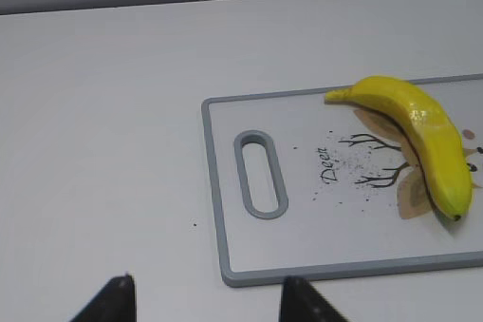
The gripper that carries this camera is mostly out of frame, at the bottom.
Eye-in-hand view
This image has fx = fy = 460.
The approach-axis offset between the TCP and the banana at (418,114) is 33.4 cm.
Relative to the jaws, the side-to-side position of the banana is 20.1 cm to the right.
